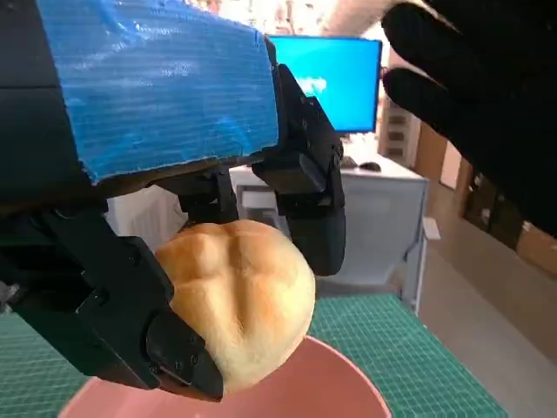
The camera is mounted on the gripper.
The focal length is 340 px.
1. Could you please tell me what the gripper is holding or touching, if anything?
The gripper is holding a round, light golden bread bun.
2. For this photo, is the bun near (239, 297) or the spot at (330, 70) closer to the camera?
bun near (239, 297)
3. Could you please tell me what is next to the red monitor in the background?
The monitor's screen is blue, not red.
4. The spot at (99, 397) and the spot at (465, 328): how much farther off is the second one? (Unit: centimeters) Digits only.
144
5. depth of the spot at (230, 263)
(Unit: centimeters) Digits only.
12
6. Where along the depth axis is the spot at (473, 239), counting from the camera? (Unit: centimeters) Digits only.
287
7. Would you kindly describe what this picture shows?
A black robotic gripper with blue tape on it holds a bread bun above a pink container on a green gridded mat, with a desk and a lit screen in the background.
